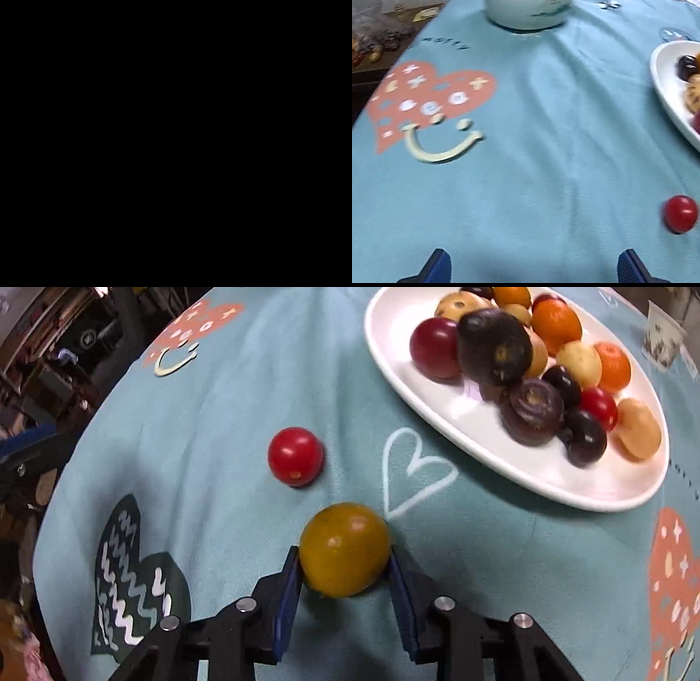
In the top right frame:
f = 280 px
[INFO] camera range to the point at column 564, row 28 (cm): 38.4
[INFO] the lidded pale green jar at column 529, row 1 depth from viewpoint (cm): 33.6
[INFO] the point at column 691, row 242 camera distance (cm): 19.0
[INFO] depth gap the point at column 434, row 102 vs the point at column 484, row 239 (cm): 8.5
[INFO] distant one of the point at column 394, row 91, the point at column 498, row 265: point at column 394, row 91
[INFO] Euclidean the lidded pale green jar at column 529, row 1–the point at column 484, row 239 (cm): 30.0
